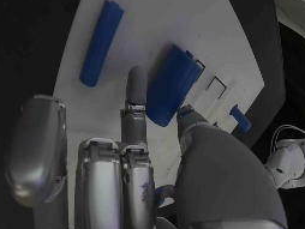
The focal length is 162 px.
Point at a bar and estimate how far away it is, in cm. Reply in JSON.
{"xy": [100, 58], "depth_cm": 10.5}
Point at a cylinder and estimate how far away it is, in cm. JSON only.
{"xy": [169, 85], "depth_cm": 14.1}
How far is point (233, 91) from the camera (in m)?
0.249
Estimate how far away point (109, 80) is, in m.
0.135
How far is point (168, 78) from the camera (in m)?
0.139
